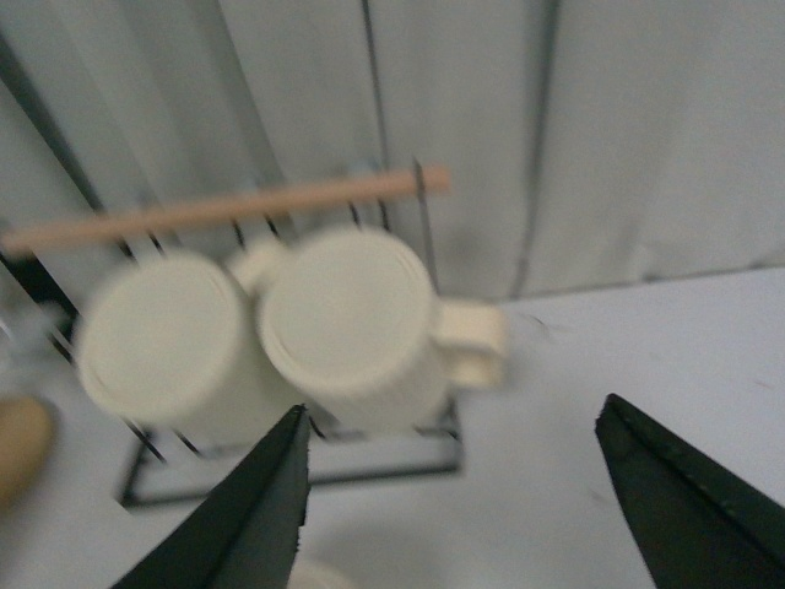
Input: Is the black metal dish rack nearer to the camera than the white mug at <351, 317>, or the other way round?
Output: The white mug.
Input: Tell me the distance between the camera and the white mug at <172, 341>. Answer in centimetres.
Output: Approximately 20.2 centimeters.
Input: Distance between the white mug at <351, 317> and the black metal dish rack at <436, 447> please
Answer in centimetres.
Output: Approximately 15.6 centimeters.
